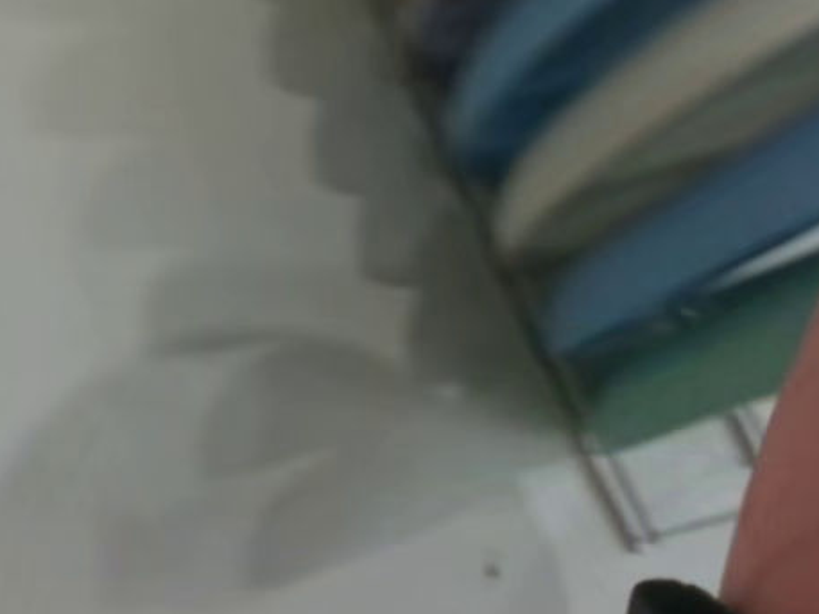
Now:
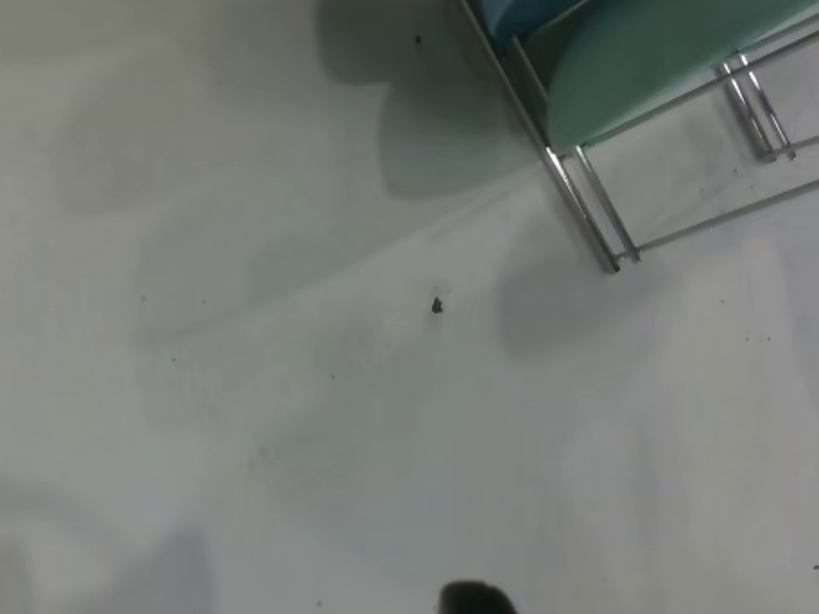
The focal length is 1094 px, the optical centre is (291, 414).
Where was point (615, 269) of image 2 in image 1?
[635, 550]
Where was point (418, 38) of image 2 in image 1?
[483, 348]
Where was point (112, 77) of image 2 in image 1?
[249, 363]
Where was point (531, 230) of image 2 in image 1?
[569, 511]
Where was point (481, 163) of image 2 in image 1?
[530, 452]
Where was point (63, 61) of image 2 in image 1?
[213, 348]
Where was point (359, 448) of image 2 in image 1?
out of view
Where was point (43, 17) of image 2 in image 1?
[201, 313]
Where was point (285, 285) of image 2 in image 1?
[373, 542]
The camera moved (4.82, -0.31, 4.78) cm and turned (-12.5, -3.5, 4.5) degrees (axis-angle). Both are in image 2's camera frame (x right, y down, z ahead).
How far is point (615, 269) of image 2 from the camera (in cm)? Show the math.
Same point in image 1: (635, 550)
Lens distortion: small
Without the rotation = (635, 550) rotated by (12.5, 3.5, -4.5) degrees = (710, 280)
Parallax in x = 710 - 615 = 95 px
Pixels from centre = 710 - 291 = 419 px
Depth = (focal length * move right - pixels from centre * move ahead) / parallax = (1094 * 4.82 - 419 * 4.78) / 95 = (5273.08 - 2002.82) / 95 = 3270.26 / 95 = 34.4 cm
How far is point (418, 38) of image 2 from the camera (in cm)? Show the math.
Same point in image 1: (483, 348)
Lens distortion: small
Without the rotation = (483, 348) rotated by (12.5, 3.5, -4.5) degrees = (546, 80)
Parallax in x = 546 - 418 = 128 px
Pixels from centre = 546 - 291 = 255 px
Depth = (focal length * move right - pixels from centre * move ahead) / parallax = (1094 * 4.82 - 255 * 4.78) / 128 = (5273.08 - 1218.9) / 128 = 4054.18 / 128 = 31.7 cm
